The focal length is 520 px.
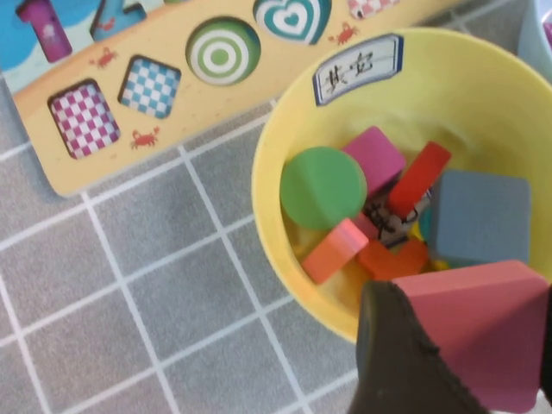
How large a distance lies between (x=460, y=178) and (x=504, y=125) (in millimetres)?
32

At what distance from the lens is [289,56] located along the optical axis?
241 mm

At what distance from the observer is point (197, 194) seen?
0.752ft

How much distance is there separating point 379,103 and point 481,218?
67 mm

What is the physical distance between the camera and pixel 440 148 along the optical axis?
0.213m

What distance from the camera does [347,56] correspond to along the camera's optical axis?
7.66 inches

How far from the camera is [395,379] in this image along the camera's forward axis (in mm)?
72

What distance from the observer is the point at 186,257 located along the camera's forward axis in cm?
22.2

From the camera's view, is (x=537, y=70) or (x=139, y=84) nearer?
(x=537, y=70)

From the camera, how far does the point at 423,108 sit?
0.727 ft

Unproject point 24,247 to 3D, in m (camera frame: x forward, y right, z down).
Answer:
(0.226, -0.108, 0.015)

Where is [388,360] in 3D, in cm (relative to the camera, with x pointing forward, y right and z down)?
(7.9, 1.7, 2.2)

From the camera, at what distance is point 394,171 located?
0.211 metres

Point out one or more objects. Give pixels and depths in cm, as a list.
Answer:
- bowl (285, 113): 19.5 cm
- board (53, 163): 22.9 cm

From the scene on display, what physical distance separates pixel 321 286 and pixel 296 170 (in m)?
0.047

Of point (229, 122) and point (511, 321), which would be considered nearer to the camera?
point (511, 321)

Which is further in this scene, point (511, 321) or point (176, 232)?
point (176, 232)

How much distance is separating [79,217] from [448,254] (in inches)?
5.99
